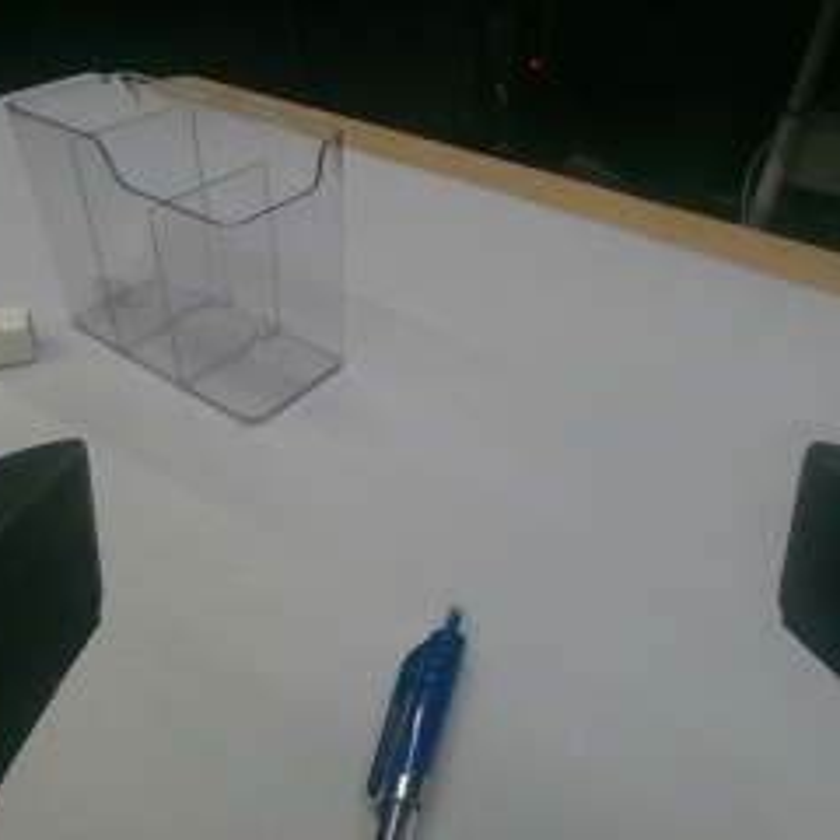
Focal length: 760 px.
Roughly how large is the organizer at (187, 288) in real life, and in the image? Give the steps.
Physical size ≈ 12.7 cm
Edges: (176, 85), (176, 383)
Size in pixels = 383 − 85 = 298 px
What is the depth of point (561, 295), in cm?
38.5
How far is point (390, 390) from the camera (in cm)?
32.3
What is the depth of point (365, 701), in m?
0.21
